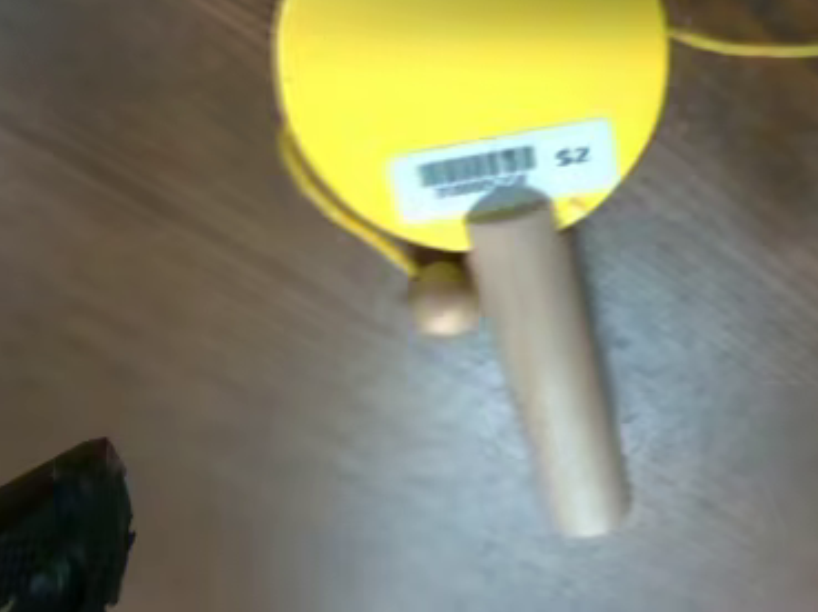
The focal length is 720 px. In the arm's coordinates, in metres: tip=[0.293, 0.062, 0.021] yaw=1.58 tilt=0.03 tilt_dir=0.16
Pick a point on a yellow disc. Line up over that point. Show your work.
Yellow disc: at (471, 21)
Going straight down, the gripper lands at: (472, 331)
Offset right in the picture ≈ 0.001 m
Offset up in the picture ≈ 0.055 m
Picture right, in the arm's axes = (cos(yaw), sin(yaw)) = (cos(1.58), sin(1.58)) = (-0.009, 1.000)
Picture up, in the arm's axes = (-sin(yaw), cos(yaw)) = (-1.000, -0.009)
Move = offset right × picture right + offset up × picture up = 0.001 × (-0.009, 1.000) + 0.055 × (-1.000, -0.009) = (-0.055, 0.001) m
Goal = tip + move = (0.293, 0.062) + (-0.055, 0.001) = (0.238, 0.063) m
Length of the move = √((-0.055)² + 0.001²) = 0.055 m
Lined up before the move (within 0.02 m)? 0.055 ≥ 0.02, so no
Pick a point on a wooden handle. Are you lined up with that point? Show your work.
Wooden handle: at (519, 260)
Going straight down, the gripper lands at: (472, 331)
Offset right in the picture ≈ 0.007 m
Offset up in the picture ≈ 0.022 m
Picture right, in the arm's axes = (cos(yaw), sin(yaw)) = (cos(1.58), sin(1.58)) = (-0.009, 1.000)
Picture up, in the arm's axes = (-sin(yaw), cos(yaw)) = (-1.000, -0.009)
Move = offset right × picture right + offset up × picture up = 0.007 × (-0.009, 1.000) + 0.022 × (-1.000, -0.009) = (-0.022, 0.007) m
Goal = tip + move = (0.293, 0.062) + (-0.022, 0.007) = (0.271, 0.069) m
Length of the move = √((-0.022)² + 0.007²) = 0.023 m
Lined up (within 0.02 m)? 0.023 ≥ 0.02, so no
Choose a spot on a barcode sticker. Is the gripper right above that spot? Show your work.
Barcode sticker: at (555, 160)
Going straight down, the gripper lands at: (472, 331)
Offset right in the picture ≈ 0.011 m
Offset up in the picture ≈ 0.036 m
Picture right, in the arm's axes = (cos(yaw), sin(yaw)) = (cos(1.58), sin(1.58)) = (-0.009, 1.000)
Picture up, in the arm's axes = (-sin(yaw), cos(yaw)) = (-1.000, -0.009)
Move = offset right × picture right + offset up × picture up = 0.011 × (-0.009, 1.000) + 0.036 × (-1.000, -0.009) = (-0.036, 0.011) m
Goal = tip + move = (0.293, 0.062) + (-0.036, 0.011) = (0.257, 0.073) m
Length of the move = √((-0.036)² + 0.011²) = 0.038 m
Lined up (within 0.02 m)? 0.038 ≥ 0.02, so no
